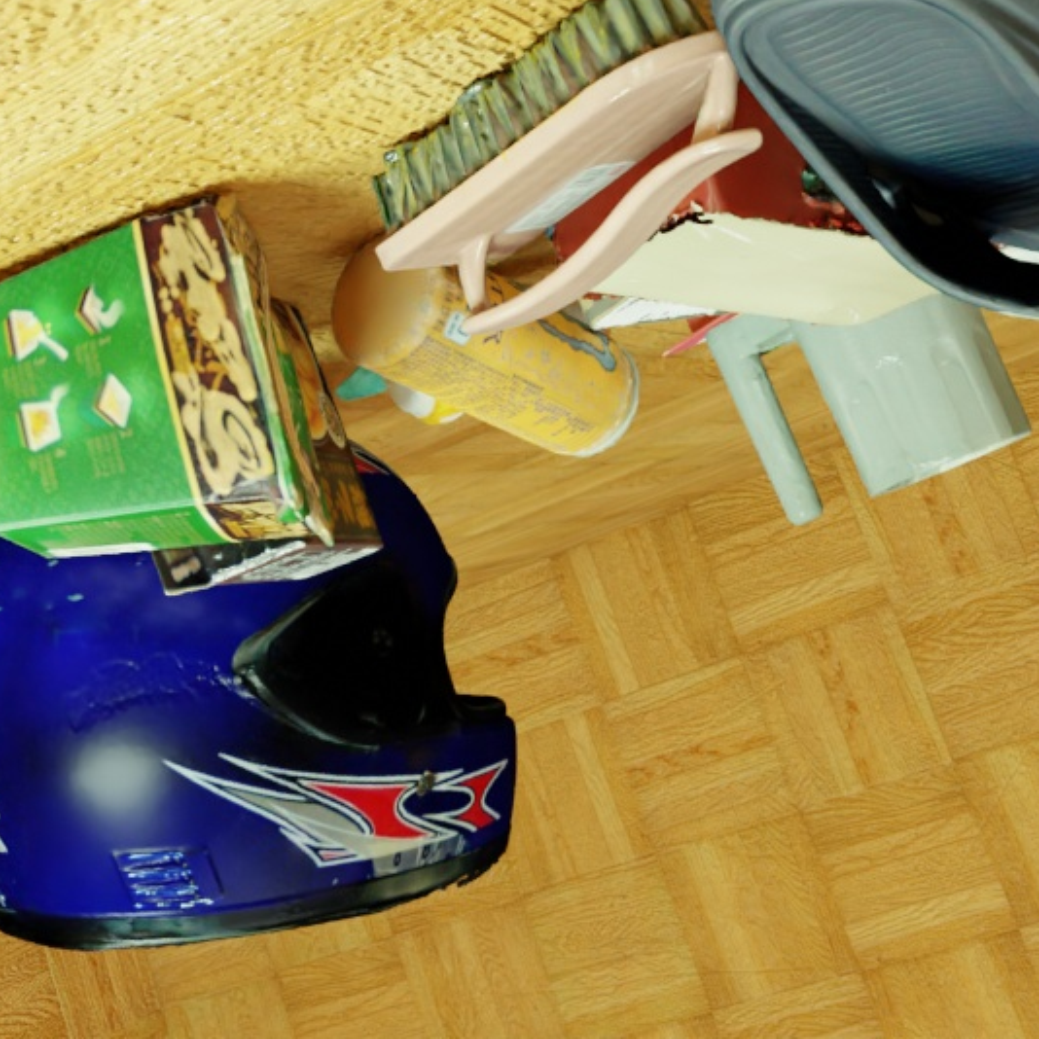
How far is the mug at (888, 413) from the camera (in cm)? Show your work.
Endpoints: (749, 436), (993, 339)
Real size ≈ 12.2 cm
Size in pixels = sqrt((993 - 749)^2 + (436 - 339)^2) = 263 px
Focal length ≈ 1790 px
Distance = focal length * real size / size in pixels = 1790 * 12.2 / 263 = 83.0 cm
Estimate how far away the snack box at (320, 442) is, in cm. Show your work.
Endpoints: (274, 299), (274, 581)
Real size ≈ 11.4 cm
Size in pixels = 581 - 299 = 282 px
Distance = focal length * real size / size in pixels = 1790 * 11.4 / 282 = 72.4 cm
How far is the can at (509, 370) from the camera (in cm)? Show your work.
Endpoints: (332, 302), (633, 418)
Real size ≈ 13.6 cm
Size in pixels = sqrt((633 - 332)^2 + (418 - 302)^2) = 323 px
Distance = focal length * real size / size in pixels = 1790 * 13.6 / 323 = 75.4 cm
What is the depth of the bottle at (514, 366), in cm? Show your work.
Endpoints: (351, 324), (639, 395)
Real size ≈ 14.0 cm
Size in pixels = sqrt((639 - 351)^2 + (395 - 324)^2) = 297 px
Distance = focal length * real size / size in pixels = 1790 * 14.0 / 297 = 84.4 cm
